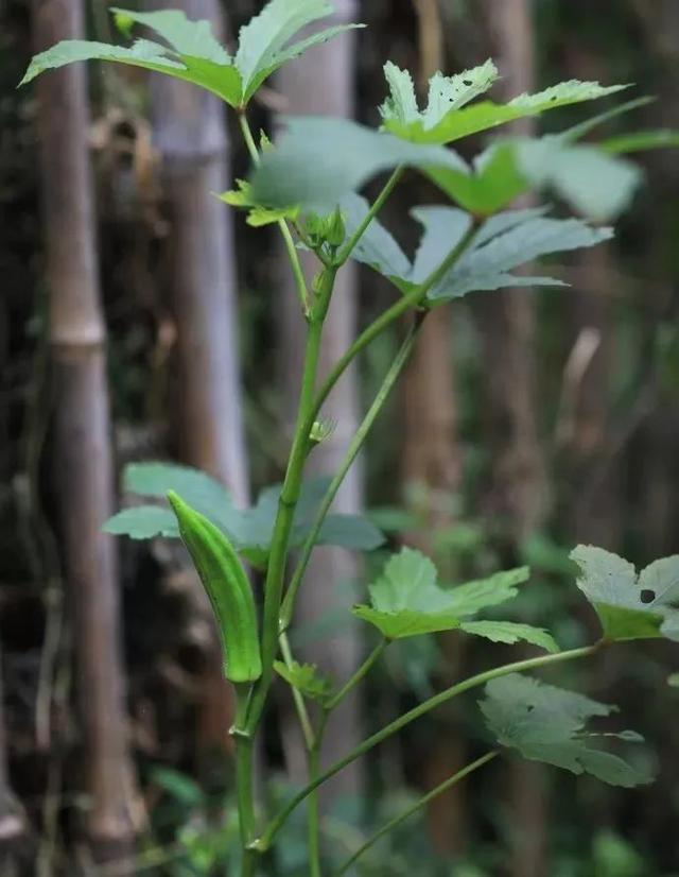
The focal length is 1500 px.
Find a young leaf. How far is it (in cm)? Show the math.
Location: (476, 115)
Opposite edges: (381, 110), (625, 87)
Apparent size = sqrt((625 - 381)^2 + (110 - 87)^2) = 245 px
Actual size: about 13.8 cm
Distance = focal length * actual size / apparent size = 1500 * 13.8 / 245 = 84.5 cm
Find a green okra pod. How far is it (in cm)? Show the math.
Location: (223, 590)
Opposite edges: (172, 491), (255, 680)
Apparent size = sqrt((255 - 172)^2 + (680 - 491)^2) = 206 px
Actual size: about 12.9 cm
Distance = focal length * actual size / apparent size = 1500 * 12.9 / 206 = 93.9 cm
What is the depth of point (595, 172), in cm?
66.7
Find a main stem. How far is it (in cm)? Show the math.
Location: (289, 501)
Opposite edges: (254, 731), (327, 269)
Apparent size = sqrt((327 - 254)^2 + (731 - 269)^2) = 468 px
Actual size: about 28.4 cm
Distance = focal length * actual size / apparent size = 1500 * 28.4 / 468 = 91.0 cm
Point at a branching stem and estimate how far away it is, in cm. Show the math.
Location: (419, 714)
Opposite edges: (257, 841), (604, 640)
Apparent size = sqrt((604 - 257)^2 + (841 - 640)^2) = 401 px
Actual size: about 24.2 cm
Distance = focal length * actual size / apparent size = 1500 * 24.2 / 401 = 90.5 cm
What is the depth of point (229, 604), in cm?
93.6
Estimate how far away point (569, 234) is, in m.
0.945
